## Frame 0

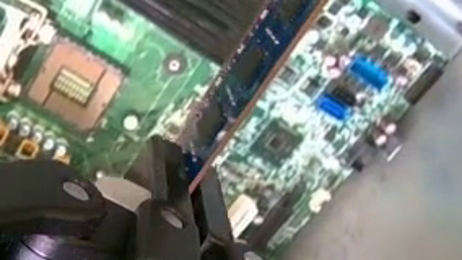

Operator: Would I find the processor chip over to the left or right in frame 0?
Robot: left
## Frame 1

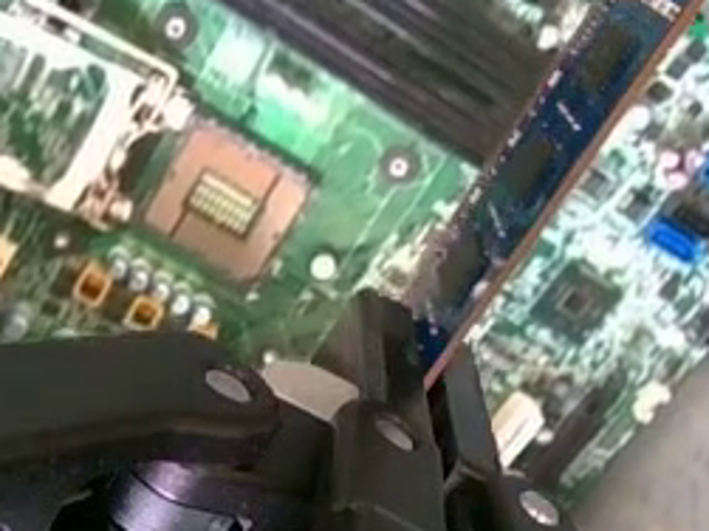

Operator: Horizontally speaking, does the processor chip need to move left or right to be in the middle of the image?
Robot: right
